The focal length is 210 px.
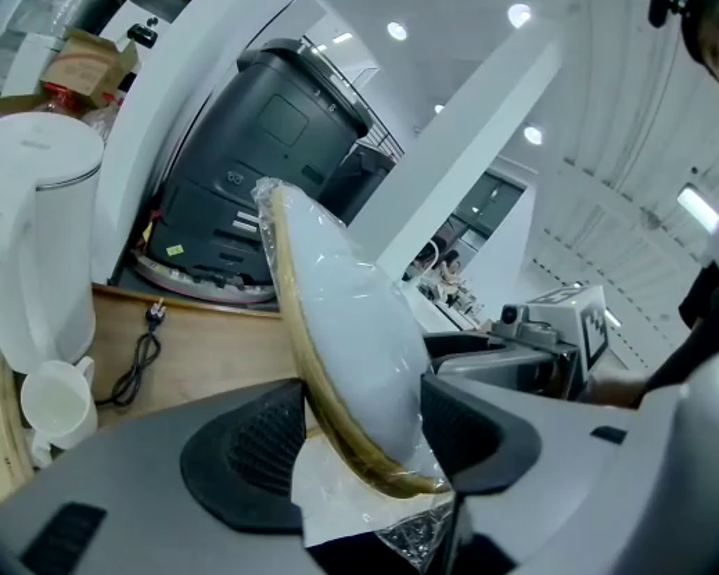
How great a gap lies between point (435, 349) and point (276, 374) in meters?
0.327

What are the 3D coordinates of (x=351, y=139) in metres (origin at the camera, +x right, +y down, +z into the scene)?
(-0.038, -0.629, 0.771)

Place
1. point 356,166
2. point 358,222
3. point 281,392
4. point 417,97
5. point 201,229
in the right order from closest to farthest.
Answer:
point 281,392 < point 201,229 < point 358,222 < point 356,166 < point 417,97

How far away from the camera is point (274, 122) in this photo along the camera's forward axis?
1.811 ft

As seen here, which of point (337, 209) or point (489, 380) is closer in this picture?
point (489, 380)

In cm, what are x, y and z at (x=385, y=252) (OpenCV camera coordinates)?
(9.7, -12.9, 76.1)

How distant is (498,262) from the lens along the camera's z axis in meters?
4.907

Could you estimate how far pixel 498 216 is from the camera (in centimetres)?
529.2

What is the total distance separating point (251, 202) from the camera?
0.691 meters

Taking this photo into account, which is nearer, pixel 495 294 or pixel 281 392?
pixel 281 392

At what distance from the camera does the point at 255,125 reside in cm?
52.8

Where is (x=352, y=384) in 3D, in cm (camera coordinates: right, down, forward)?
(-0.3, 4.2, 8.6)

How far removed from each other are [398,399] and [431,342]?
0.336 ft

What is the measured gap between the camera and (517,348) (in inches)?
5.38

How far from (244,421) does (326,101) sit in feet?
2.900

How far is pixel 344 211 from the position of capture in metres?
1.132

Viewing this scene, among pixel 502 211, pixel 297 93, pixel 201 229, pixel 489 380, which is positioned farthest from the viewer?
pixel 502 211

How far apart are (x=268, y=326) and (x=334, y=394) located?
16.99 inches

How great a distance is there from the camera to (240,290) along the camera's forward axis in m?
0.870

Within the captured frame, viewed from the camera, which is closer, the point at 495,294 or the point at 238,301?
the point at 238,301

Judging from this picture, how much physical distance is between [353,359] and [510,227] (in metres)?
6.459

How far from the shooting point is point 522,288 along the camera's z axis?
4.608 metres
